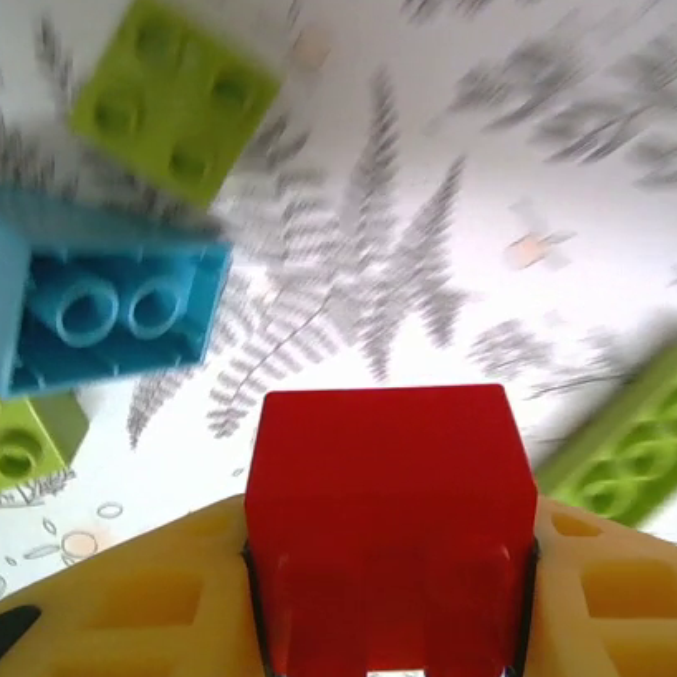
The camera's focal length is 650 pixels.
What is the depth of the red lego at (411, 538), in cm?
7.3
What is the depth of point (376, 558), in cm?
7.1
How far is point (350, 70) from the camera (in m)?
0.15
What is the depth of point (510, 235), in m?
0.17
